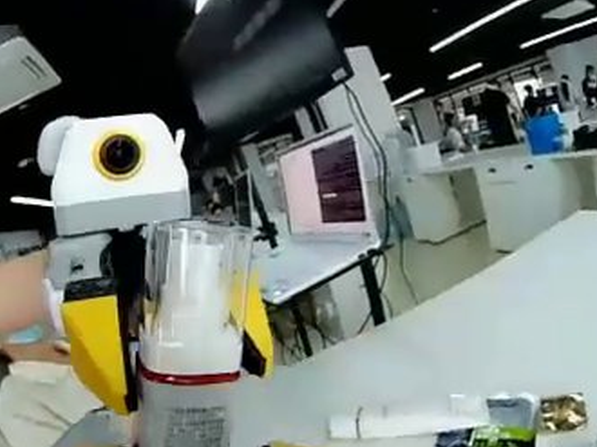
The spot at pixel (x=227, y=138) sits 38.5 in from the camera.
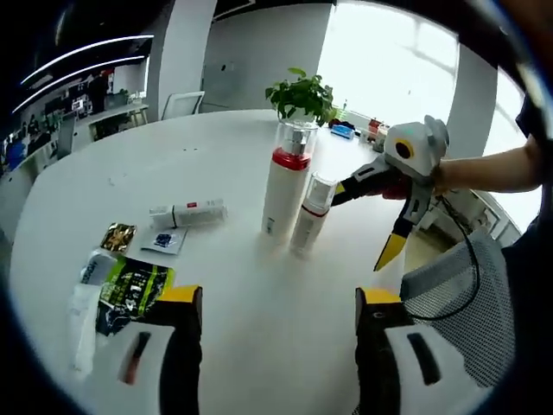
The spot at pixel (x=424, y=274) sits 8.2 in from the camera.
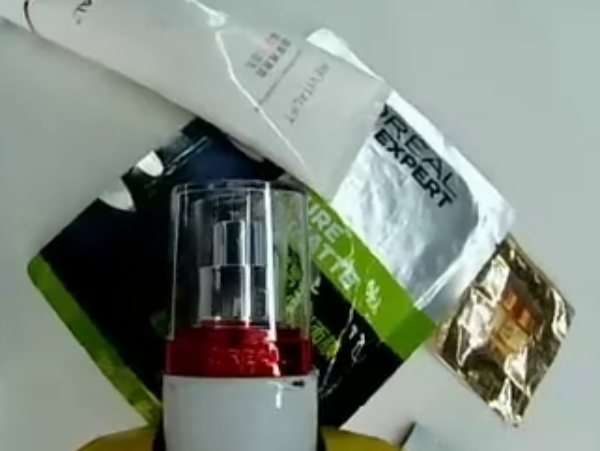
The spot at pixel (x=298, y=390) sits 3.4 in from the camera.
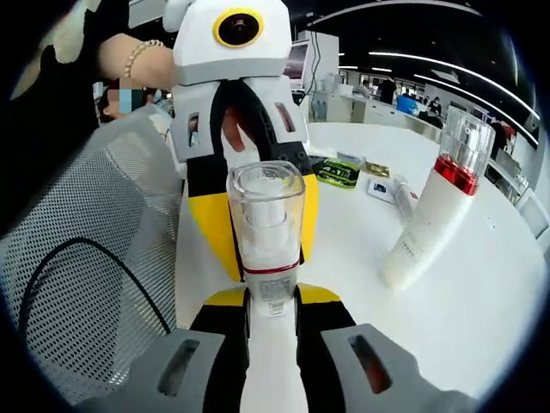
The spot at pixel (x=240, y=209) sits 2.6 in from the camera.
